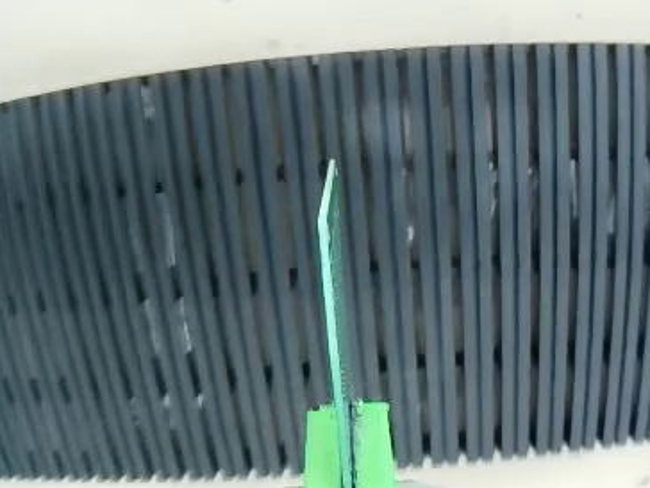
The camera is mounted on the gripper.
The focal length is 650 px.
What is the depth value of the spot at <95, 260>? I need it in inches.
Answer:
around 10.1 in
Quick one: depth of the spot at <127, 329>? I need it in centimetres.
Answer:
around 26.4 cm
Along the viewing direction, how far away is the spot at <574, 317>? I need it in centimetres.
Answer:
around 25.1 cm
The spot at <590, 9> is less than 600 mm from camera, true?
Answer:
yes
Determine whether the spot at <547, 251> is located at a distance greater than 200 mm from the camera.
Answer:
yes
